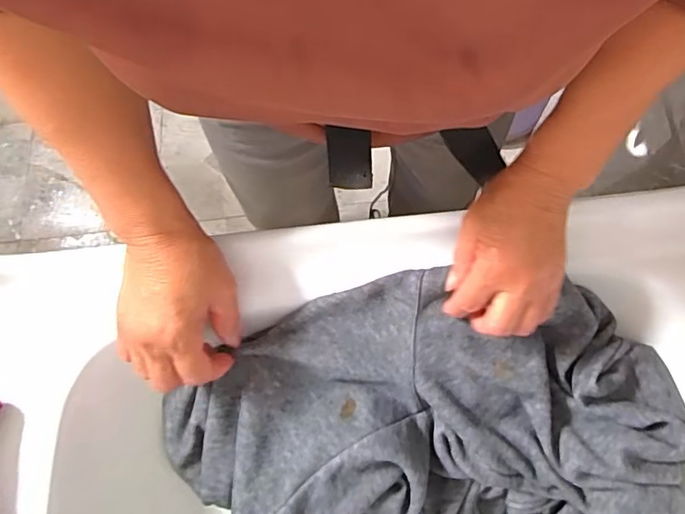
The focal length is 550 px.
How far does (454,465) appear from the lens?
0.493 metres

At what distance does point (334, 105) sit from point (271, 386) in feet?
1.060

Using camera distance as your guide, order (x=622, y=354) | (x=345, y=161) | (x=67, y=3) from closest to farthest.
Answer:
(x=67, y=3) → (x=345, y=161) → (x=622, y=354)

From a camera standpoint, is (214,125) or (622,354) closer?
(622,354)

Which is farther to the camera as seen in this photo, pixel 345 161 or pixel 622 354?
pixel 622 354

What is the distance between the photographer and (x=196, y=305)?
0.445m

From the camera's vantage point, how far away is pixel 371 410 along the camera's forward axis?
0.492 metres

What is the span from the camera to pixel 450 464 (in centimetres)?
49.4

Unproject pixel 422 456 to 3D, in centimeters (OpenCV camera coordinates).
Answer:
(7.3, 16.8, 49.5)

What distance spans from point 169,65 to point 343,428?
0.353 metres

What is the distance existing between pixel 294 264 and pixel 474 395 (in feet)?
0.624

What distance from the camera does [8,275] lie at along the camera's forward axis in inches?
20.17

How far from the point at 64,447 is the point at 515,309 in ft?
1.216

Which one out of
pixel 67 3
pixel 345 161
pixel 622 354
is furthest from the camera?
pixel 622 354

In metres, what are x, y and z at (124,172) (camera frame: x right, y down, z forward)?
(-0.149, -0.062, 0.406)

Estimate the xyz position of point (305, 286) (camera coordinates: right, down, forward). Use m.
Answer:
(-0.028, 0.022, 0.496)

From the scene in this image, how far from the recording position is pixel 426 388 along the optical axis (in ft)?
1.556

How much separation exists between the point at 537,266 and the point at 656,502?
230mm

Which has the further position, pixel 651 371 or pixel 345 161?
pixel 651 371

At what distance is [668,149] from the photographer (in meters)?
0.682

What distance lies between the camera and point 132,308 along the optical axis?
454 mm

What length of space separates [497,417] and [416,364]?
8.9 cm

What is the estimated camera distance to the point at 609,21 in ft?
0.662
